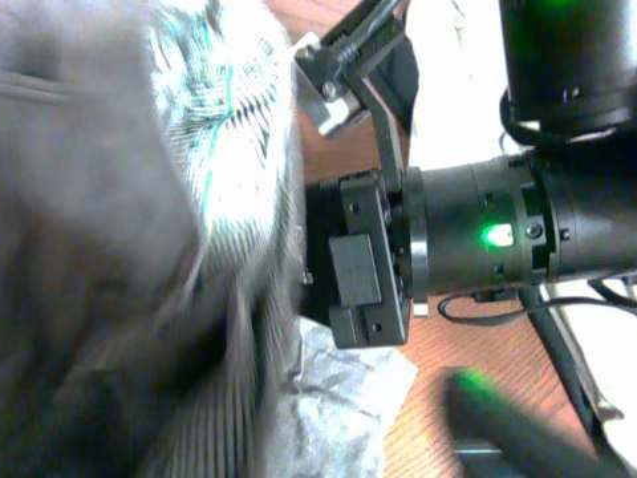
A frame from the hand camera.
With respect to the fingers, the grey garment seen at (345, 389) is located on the right.
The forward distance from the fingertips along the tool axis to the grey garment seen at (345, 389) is 84 millimetres.
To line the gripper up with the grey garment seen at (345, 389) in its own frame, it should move 33 millimetres right and 84 millimetres down.
